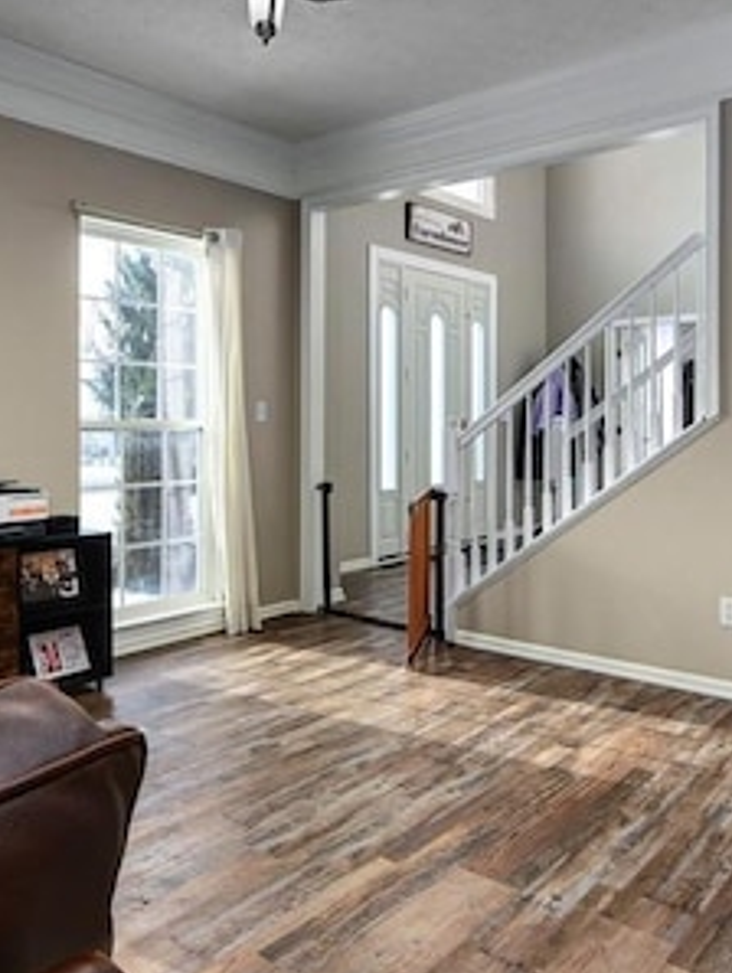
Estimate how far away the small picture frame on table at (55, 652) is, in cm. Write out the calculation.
Edges: (30, 662), (87, 648)
Real size ~ 25.6 cm
Size in pixels = sqrt((87 - 30)**2 + (662 - 648)**2) = 59 px
Focal length ~ 900 px
Depth = focal length * real size / size in pixels = 900 * 25.6 / 59 = 390.5 cm
